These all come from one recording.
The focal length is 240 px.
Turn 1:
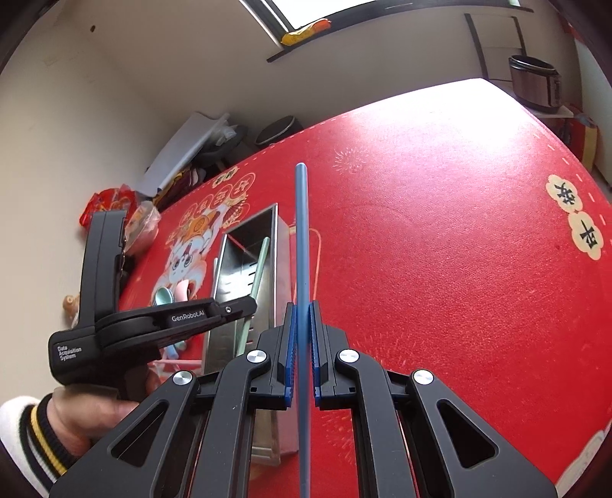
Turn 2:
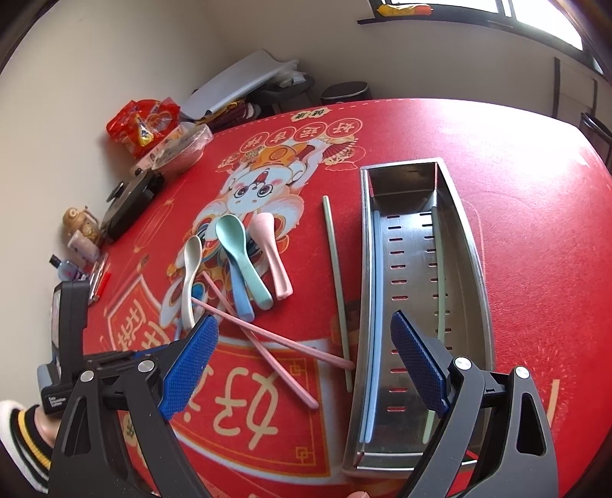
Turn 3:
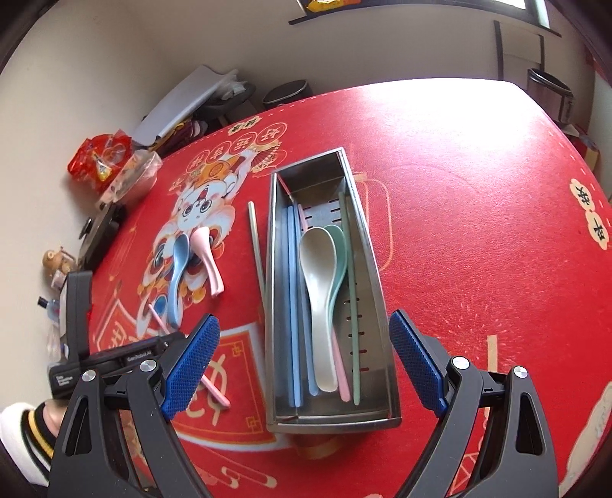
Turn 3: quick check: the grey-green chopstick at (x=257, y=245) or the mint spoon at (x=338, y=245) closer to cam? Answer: the mint spoon
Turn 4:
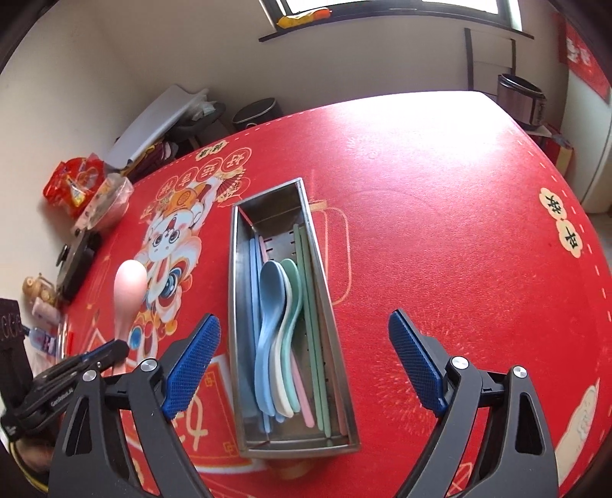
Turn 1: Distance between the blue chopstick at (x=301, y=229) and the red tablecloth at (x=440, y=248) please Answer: 0.142 m
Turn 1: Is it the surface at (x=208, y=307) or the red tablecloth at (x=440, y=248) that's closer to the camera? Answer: the surface at (x=208, y=307)
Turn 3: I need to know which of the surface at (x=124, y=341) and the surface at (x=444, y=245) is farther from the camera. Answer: the surface at (x=124, y=341)
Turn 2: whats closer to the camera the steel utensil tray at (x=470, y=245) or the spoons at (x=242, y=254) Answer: the steel utensil tray
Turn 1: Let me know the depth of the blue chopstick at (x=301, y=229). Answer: 0.130 m
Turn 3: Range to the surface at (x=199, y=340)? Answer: 0.094 m
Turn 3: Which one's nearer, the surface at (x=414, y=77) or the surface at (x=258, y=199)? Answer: the surface at (x=258, y=199)
